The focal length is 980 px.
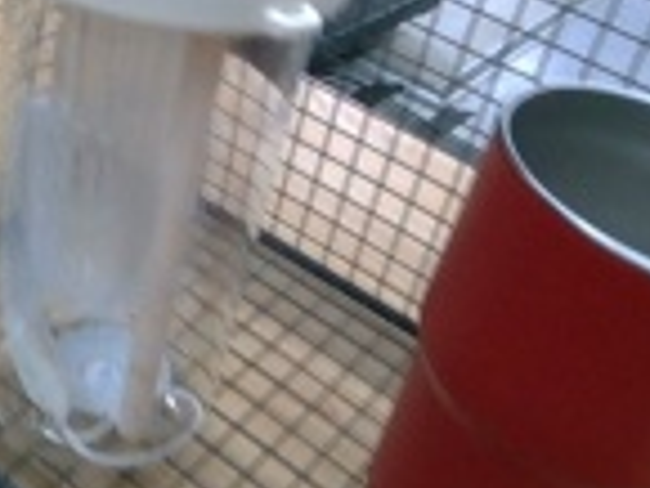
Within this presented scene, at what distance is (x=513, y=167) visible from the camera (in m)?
0.216

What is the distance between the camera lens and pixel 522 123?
0.248 meters

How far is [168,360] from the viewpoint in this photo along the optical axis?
264mm

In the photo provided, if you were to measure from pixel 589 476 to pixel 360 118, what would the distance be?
29.2 cm

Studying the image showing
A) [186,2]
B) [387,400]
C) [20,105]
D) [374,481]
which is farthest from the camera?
[387,400]

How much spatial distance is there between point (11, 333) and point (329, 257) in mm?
166

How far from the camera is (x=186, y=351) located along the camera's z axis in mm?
266

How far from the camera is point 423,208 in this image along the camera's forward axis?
0.446 metres

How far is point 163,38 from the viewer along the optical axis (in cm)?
19.8

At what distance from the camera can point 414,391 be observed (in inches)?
10.47

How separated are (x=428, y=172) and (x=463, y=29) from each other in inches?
62.37

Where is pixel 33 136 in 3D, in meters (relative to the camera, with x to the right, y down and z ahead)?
(-0.068, -0.025, 0.222)

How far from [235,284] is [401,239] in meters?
0.174

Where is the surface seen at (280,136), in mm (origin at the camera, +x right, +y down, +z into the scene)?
(-11, -26, 235)

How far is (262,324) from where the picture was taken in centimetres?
36.0

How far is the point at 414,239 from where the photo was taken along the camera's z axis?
1.405 ft

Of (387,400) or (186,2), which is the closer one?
(186,2)

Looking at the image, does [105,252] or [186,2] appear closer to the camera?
[186,2]

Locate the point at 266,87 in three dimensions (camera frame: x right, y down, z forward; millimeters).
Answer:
(-13, -35, 216)

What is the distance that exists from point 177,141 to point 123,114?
0.54 inches

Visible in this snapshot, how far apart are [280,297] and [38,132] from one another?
0.167 m

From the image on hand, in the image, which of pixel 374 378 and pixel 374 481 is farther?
pixel 374 378

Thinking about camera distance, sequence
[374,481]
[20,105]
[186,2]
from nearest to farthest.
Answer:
[186,2]
[20,105]
[374,481]
